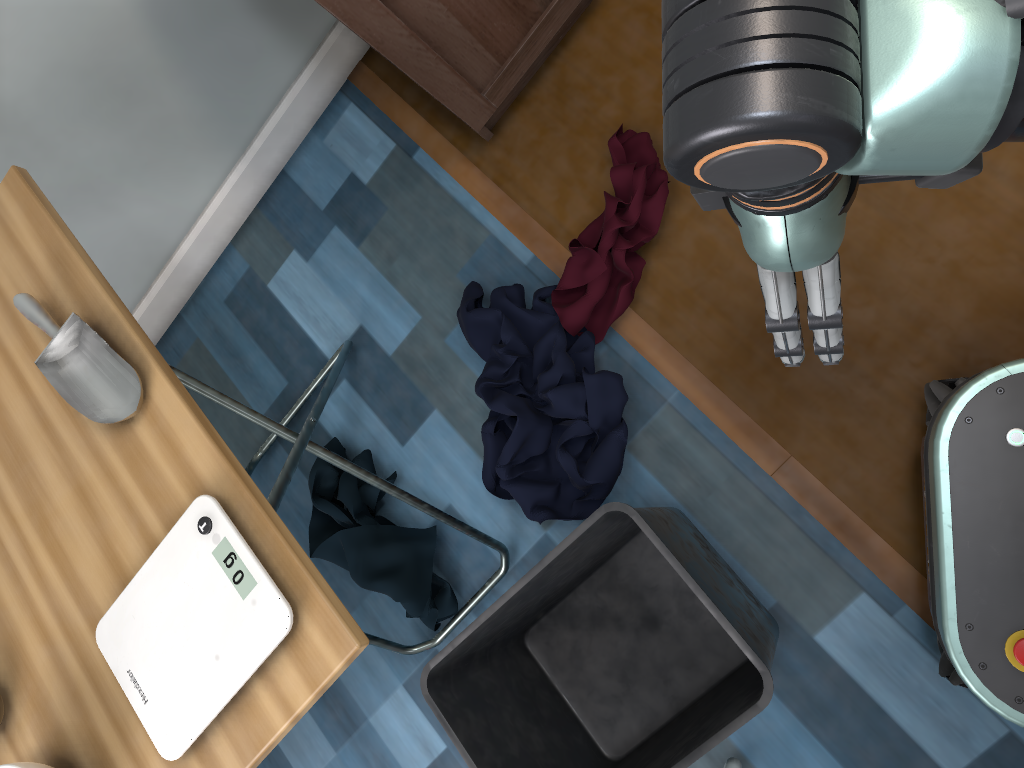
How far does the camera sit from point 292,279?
5.487 feet

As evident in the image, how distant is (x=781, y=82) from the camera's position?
0.820ft

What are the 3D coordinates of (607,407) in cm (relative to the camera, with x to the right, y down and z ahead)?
(15.8, 3.9, 128.7)

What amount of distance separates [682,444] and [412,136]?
0.817 m

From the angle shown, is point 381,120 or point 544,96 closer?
point 544,96

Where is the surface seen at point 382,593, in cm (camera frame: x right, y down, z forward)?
(-23.6, 38.2, 142.0)

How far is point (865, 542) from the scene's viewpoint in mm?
1166

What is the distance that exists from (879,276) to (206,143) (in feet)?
4.141

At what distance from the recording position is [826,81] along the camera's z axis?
25.2 centimetres

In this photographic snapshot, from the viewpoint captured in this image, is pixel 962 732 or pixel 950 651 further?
pixel 962 732

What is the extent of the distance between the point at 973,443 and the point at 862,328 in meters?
0.329

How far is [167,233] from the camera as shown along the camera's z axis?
1642 mm

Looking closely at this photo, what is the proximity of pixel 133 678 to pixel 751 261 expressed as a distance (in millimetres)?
1039

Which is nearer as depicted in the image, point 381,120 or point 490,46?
point 490,46

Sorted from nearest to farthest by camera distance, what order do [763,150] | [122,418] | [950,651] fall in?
[763,150]
[122,418]
[950,651]

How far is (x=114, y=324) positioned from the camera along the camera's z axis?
0.873 m

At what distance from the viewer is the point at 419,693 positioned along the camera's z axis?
1.462 m

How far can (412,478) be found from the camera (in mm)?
1507

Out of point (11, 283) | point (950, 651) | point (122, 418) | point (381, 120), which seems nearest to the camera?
point (122, 418)

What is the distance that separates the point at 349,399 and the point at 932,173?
138.9 cm

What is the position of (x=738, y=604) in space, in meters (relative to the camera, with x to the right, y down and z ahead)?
(0.317, 0.308, 1.090)

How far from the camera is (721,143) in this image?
0.263m

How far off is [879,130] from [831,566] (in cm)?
105.3
